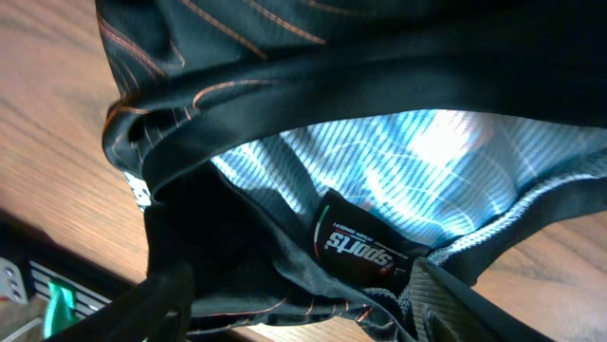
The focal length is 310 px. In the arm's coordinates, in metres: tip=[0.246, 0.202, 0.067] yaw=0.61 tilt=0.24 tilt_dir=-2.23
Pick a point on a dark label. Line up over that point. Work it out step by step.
Dark label: pixel (363, 252)
Where the gripper would land: (321, 211)
Gap right in the image ≈ 0.020 m
Gap up in the image ≈ -0.021 m
Image right, in the arm's axes = (cos(yaw), sin(yaw)) = (cos(0.61), sin(0.61)) = (0.820, 0.573)
Image up, in the arm's axes = (-sin(yaw), cos(yaw)) = (-0.573, 0.820)
Move = gap right × image right + gap up × image up = 0.020 × (0.820, 0.573) + (-0.021) × (-0.573, 0.820) = (0.028, -0.006) m
Goal = tip + move = (0.246, 0.202) + (0.028, -0.006) = (0.274, 0.196) m
Distance to move = √(0.028² + (-0.006)²) = 0.029 m
Lined up before moving (within 0.02 m)? 0.029 ≥ 0.02, so no
